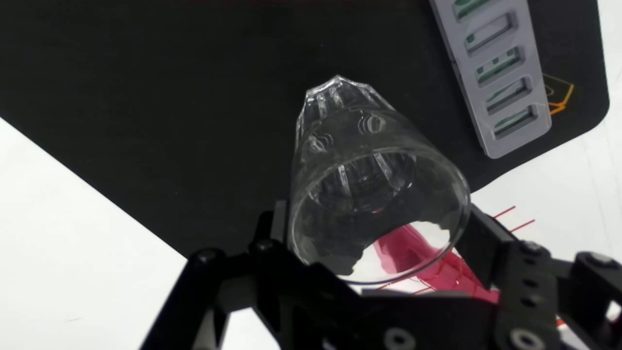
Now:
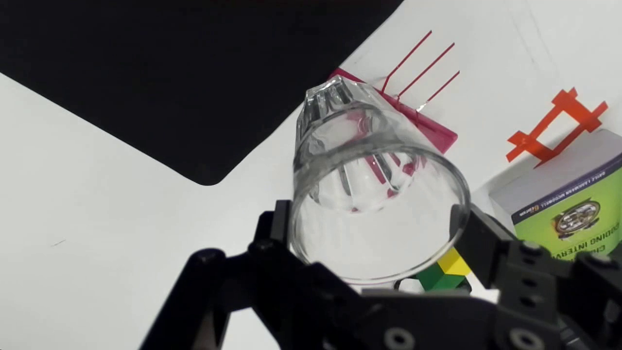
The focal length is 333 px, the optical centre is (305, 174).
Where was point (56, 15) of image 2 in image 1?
[147, 137]
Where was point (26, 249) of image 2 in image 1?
[40, 319]
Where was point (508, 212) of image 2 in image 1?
out of view
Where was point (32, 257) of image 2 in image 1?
[42, 327]
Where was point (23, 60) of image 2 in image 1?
[100, 167]
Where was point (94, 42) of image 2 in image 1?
[175, 164]
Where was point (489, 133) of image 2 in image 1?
hidden
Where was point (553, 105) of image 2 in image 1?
hidden
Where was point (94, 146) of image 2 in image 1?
[142, 246]
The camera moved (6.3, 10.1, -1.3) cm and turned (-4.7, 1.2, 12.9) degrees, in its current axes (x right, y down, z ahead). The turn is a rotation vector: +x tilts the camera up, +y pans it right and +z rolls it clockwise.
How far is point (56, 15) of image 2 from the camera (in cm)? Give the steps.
Match in image 1: (147, 137)
Lens distortion: small
Without the rotation = (147, 137) rotated by (4.7, -1.2, -12.9) degrees = (130, 147)
Shift in y = 147 - 15 = 132 px
Pixels from centre = 147 - 174 = -27 px
Depth = (focal length * move down - pixels from centre * move ahead) / shift = (333 * 10.1 - (-27) * (-1.3)) / 132 = (3363.3 - 35.1) / 132 = 3328.2 / 132 = 25.2 cm
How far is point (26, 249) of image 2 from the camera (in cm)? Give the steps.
Match in image 1: (40, 319)
Lens distortion: small
Without the rotation = (40, 319) rotated by (4.7, -1.2, -12.9) degrees = (74, 344)
Shift in y = 344 - 249 = 95 px
Pixels from centre = 344 - 174 = 170 px
Depth = (focal length * move down - pixels from centre * move ahead) / shift = (333 * 10.1 - 170 * (-1.3)) / 95 = (3363.3 - (-221)) / 95 = 3584.3 / 95 = 37.7 cm
